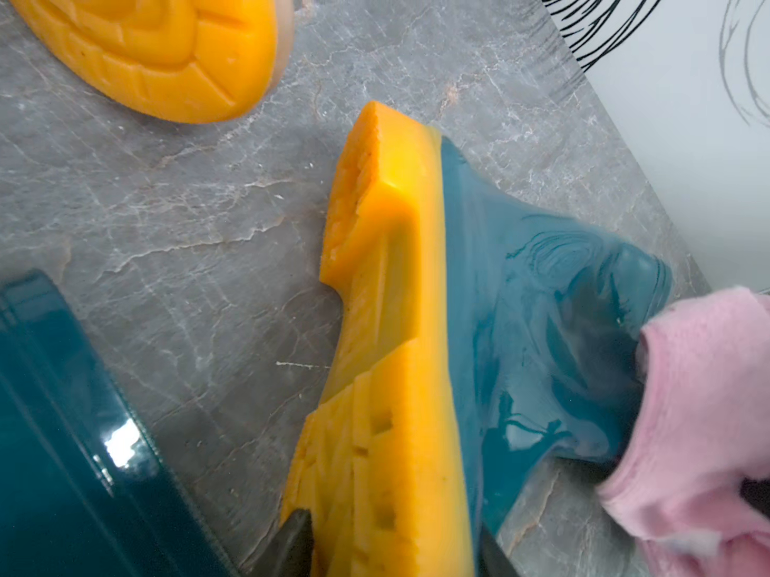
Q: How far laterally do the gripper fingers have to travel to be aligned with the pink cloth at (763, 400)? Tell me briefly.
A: It's 6.9 inches to the right.
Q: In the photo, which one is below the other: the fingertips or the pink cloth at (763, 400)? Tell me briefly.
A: The fingertips appear below the pink cloth at (763, 400) in the photo.
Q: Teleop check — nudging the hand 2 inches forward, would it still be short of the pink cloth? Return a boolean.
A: True
